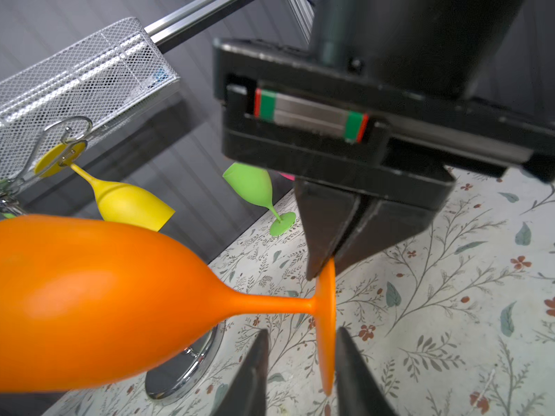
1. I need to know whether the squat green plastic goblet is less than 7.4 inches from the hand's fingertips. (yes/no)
no
